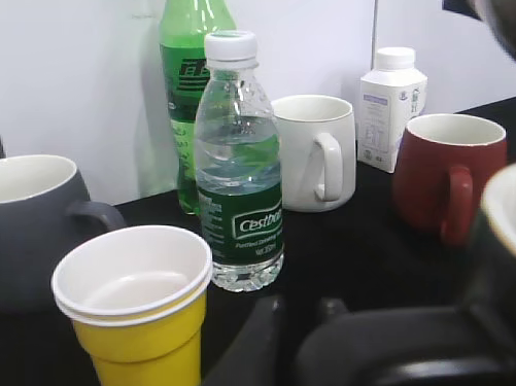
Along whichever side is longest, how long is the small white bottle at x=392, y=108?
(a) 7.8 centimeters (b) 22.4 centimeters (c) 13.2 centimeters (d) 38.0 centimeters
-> (c)
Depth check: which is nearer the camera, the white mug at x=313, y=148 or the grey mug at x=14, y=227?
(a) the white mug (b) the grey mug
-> (b)
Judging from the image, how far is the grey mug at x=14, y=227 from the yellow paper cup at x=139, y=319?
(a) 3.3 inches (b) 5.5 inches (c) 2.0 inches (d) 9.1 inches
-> (b)
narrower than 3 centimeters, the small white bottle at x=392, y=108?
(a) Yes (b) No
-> (b)
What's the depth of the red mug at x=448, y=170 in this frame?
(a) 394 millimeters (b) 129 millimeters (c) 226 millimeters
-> (a)
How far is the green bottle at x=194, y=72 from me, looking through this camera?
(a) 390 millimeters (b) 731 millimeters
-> (a)
